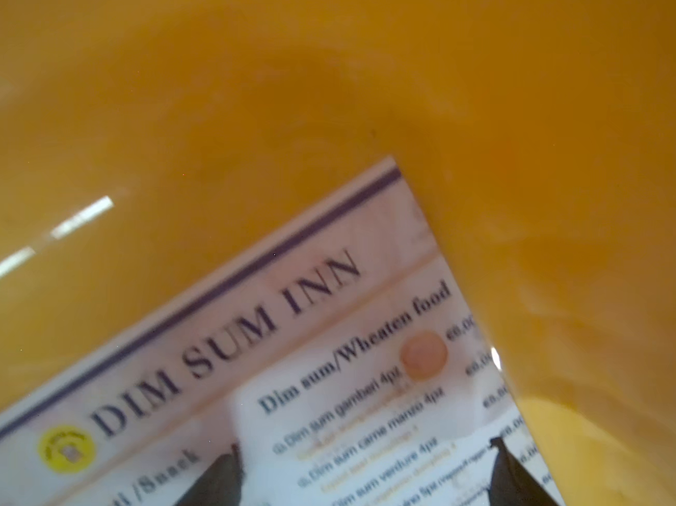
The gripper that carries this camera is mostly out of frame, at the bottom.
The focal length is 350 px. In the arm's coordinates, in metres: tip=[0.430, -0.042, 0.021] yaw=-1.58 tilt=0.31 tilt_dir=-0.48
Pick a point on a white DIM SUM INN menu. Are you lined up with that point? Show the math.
White DIM SUM INN menu: pixel (319, 356)
Going straight down, the gripper lands at: (363, 456)
Offset right in the picture: about -0.012 m
Offset up in the picture: about 0.030 m
Picture right, in the arm's axes = (cos(yaw), sin(yaw)) = (cos(-1.58), sin(-1.58)) = (-0.009, -1.000)
Picture up, in the arm's axes = (-sin(yaw), cos(yaw)) = (1.000, -0.009)
Move = offset right * picture right + offset up * picture up = -0.012 * (-0.009, -1.000) + 0.030 * (1.000, -0.009) = (0.030, 0.012) m
New position = tip + move = (0.430, -0.042) + (0.030, 0.012) = (0.460, -0.030) m
Distance to move = sqrt(0.030^2 + 0.012^2) = 0.032 m
Lined up (within 0.02 m)? 0.032 >= 0.02, so no
